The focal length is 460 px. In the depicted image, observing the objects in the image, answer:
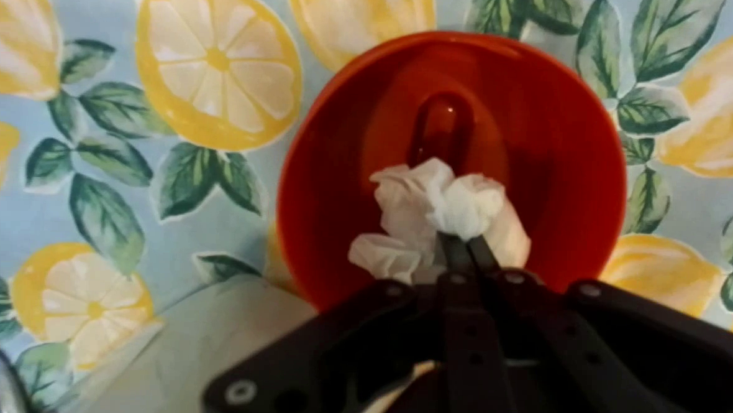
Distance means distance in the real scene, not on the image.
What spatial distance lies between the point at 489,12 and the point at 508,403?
177 mm

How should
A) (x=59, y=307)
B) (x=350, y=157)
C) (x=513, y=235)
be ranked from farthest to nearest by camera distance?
(x=59, y=307) → (x=350, y=157) → (x=513, y=235)

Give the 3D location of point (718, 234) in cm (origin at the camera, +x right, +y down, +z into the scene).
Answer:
(18.1, 1.5, 23.0)

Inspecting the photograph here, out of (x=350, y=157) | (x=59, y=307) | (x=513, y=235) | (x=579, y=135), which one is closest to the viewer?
(x=513, y=235)

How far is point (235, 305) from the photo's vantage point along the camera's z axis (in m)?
0.227

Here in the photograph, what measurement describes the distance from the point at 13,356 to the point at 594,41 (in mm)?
350

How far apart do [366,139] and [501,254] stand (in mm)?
88

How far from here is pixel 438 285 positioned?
125 mm

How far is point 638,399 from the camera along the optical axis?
74 millimetres

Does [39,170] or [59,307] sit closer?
[39,170]

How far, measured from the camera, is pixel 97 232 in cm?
24.2

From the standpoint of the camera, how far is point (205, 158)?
22.7cm

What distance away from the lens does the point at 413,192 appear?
6.87 inches

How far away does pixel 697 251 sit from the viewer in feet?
0.764

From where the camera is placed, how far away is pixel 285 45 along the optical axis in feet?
0.682

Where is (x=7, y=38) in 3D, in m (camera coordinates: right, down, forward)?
(-0.162, -0.075, 0.211)

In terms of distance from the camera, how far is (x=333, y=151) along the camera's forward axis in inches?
8.46

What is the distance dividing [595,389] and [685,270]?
0.206 m

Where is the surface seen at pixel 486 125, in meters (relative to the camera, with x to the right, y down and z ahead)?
(0.057, -0.039, 0.215)

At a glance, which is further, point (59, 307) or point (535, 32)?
point (59, 307)

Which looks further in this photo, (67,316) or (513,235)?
(67,316)

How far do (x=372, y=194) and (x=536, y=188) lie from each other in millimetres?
80

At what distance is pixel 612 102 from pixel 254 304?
19.7 centimetres
